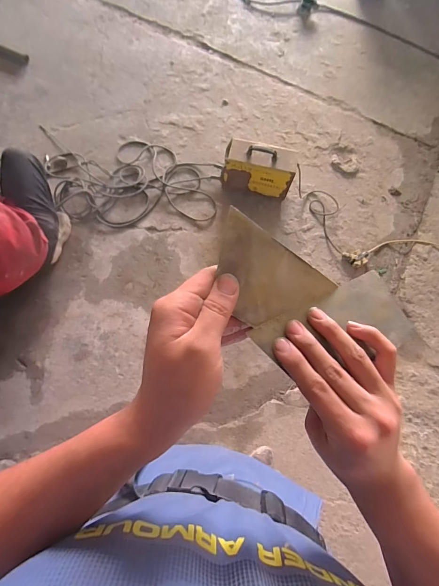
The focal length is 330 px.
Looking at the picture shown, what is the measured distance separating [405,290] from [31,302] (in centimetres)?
193.6

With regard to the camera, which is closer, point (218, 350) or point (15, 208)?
point (218, 350)

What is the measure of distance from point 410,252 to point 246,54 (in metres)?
1.776

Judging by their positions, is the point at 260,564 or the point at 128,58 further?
the point at 128,58

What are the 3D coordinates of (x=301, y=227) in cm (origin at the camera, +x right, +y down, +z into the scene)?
(47.4, -37.7, 191.2)

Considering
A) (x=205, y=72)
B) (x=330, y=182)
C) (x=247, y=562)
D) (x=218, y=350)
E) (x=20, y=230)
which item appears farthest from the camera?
(x=205, y=72)

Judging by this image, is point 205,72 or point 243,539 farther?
point 205,72

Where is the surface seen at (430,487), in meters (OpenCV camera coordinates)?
(0.966, 0.891, 1.520)

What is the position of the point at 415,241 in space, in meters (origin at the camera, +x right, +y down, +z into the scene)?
(1.135, -0.298, 1.923)

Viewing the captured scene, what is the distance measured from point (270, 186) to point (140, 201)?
0.733 metres

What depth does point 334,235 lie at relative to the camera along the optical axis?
6.256 feet

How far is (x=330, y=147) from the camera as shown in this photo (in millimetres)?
2132

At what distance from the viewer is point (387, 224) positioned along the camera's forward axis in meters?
1.975

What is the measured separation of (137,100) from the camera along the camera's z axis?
2151 mm

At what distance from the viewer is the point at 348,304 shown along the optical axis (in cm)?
31.2

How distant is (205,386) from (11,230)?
1.394 meters

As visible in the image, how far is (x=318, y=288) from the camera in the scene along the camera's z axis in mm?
307

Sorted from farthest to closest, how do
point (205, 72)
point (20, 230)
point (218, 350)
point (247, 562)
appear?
point (205, 72)
point (20, 230)
point (247, 562)
point (218, 350)

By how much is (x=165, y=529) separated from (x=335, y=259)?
1767mm

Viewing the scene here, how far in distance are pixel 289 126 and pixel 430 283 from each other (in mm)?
1292

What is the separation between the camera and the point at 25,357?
1.573m

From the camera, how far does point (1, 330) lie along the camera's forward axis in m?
1.601

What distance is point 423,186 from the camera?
2.070 m
